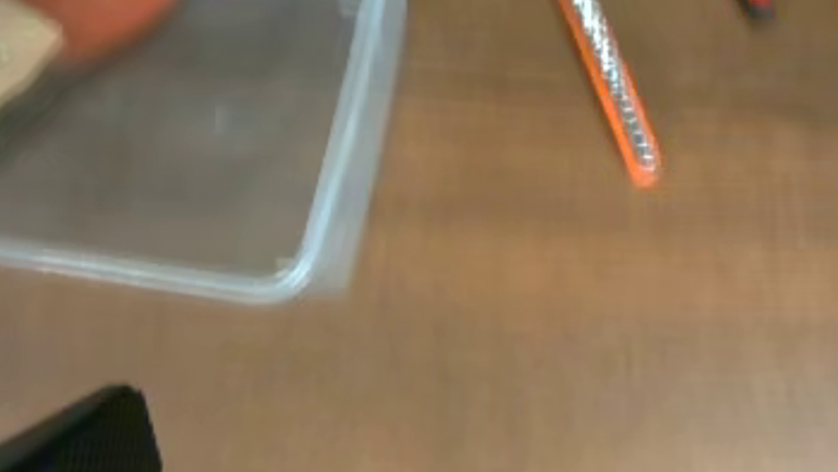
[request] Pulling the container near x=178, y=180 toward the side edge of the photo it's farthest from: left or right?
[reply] Right
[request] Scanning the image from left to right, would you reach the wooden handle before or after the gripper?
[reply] Before
